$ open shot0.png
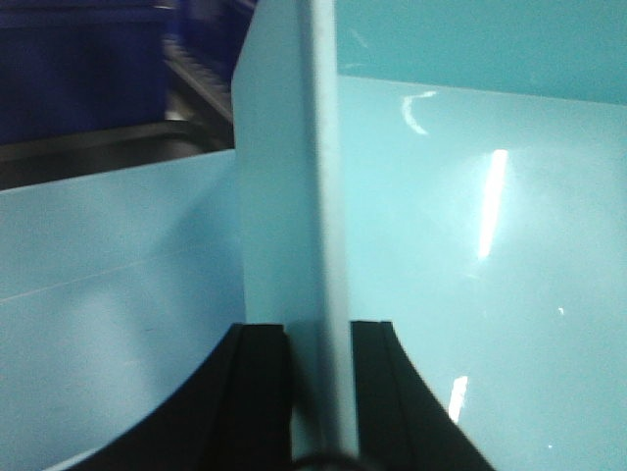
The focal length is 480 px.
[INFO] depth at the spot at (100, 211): 37.5cm
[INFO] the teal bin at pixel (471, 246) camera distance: 22.8cm
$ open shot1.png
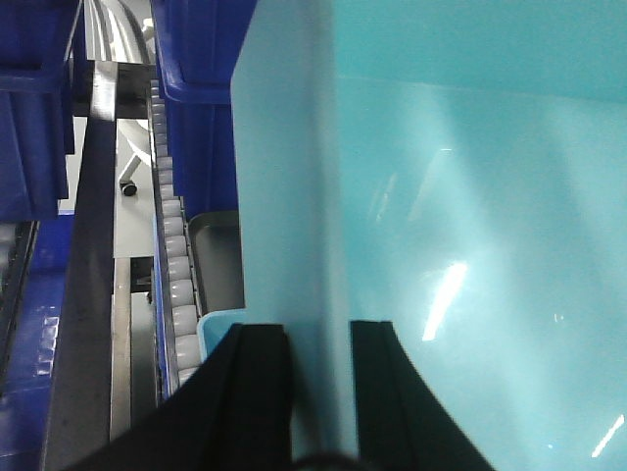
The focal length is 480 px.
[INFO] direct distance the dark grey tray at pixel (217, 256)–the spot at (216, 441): 48.8cm
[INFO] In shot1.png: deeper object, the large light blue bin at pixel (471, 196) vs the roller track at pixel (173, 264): the roller track
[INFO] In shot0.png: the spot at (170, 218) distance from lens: 38.9cm
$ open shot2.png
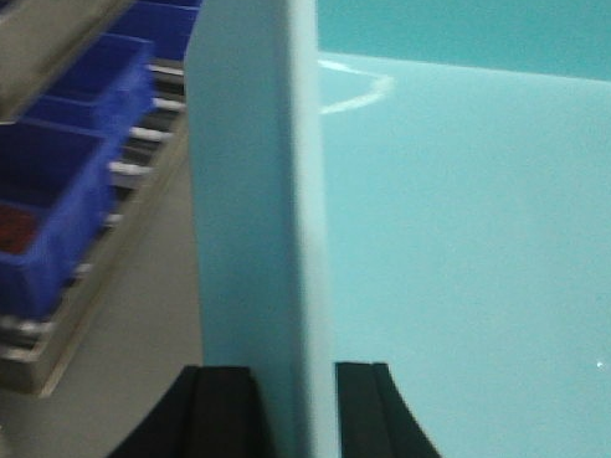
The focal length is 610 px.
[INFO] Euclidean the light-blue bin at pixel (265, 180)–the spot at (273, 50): 2.3cm
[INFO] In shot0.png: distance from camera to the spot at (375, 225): 23.3cm
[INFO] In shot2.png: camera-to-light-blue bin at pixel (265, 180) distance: 11.2cm
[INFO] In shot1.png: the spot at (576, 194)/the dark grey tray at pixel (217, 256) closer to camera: the spot at (576, 194)
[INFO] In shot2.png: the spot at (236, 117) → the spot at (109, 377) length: 102.7cm
